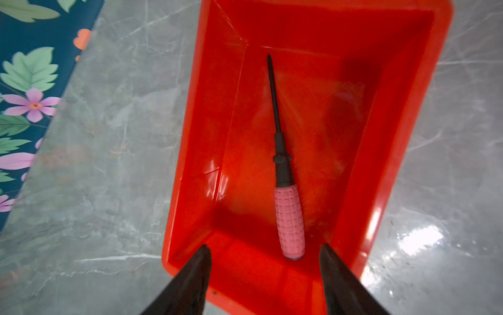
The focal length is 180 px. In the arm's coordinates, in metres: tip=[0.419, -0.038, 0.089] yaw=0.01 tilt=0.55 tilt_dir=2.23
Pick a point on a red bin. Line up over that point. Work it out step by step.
Red bin: at (185, 136)
Going straight down, the gripper lands at: (277, 220)
Error right in the image ≈ -0.058 m
Error up in the image ≈ 0.062 m
Image right, in the arm's axes = (cos(yaw), sin(yaw)) = (cos(0.01), sin(0.01)) = (1.000, 0.010)
Image up, in the arm's axes = (-sin(yaw), cos(yaw)) = (-0.010, 1.000)
Move = error right * image right + error up * image up = -0.058 * (1.000, 0.010) + 0.062 * (-0.010, 1.000) = (-0.059, 0.061) m
Goal = tip + move = (0.419, -0.038) + (-0.059, 0.061) = (0.360, 0.023) m
Distance to move = sqrt((-0.059)^2 + 0.061^2) = 0.085 m
Lined up to begin with (within 0.02 m)? 0.085 >= 0.02, so no
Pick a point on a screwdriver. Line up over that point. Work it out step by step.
Screwdriver: at (289, 221)
Going straight down, the gripper lands at: (277, 220)
Error right in the image ≈ 0.009 m
Error up in the image ≈ 0.001 m
Image right, in the arm's axes = (cos(yaw), sin(yaw)) = (cos(0.01), sin(0.01)) = (1.000, 0.010)
Image up, in the arm's axes = (-sin(yaw), cos(yaw)) = (-0.010, 1.000)
Move = error right * image right + error up * image up = 0.009 * (1.000, 0.010) + 0.001 * (-0.010, 1.000) = (0.009, 0.001) m
Goal = tip + move = (0.419, -0.038) + (0.009, 0.001) = (0.428, -0.037) m
Distance to move = sqrt(0.009^2 + 0.001^2) = 0.009 m
Lined up to begin with (within 0.02 m)? 0.009 < 0.02, so yes
